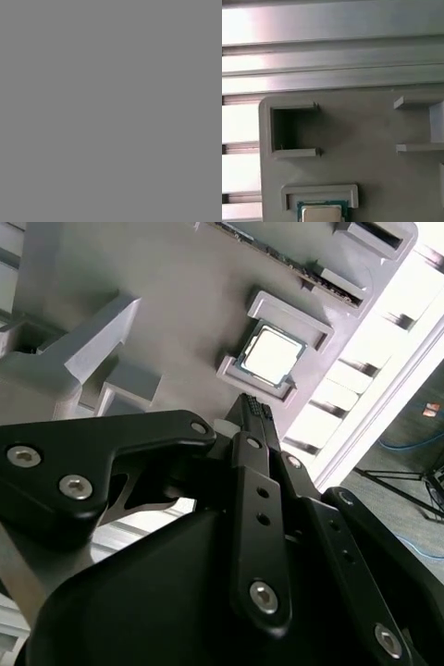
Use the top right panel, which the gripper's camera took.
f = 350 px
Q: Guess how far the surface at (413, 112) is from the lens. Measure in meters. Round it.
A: 0.28 meters
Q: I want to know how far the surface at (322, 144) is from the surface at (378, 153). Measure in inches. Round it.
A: 2 inches
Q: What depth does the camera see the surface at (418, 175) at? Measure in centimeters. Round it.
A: 27 centimeters
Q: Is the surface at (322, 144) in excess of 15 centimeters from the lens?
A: yes
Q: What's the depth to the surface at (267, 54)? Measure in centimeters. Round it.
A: 29 centimeters
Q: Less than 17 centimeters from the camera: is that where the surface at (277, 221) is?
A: no
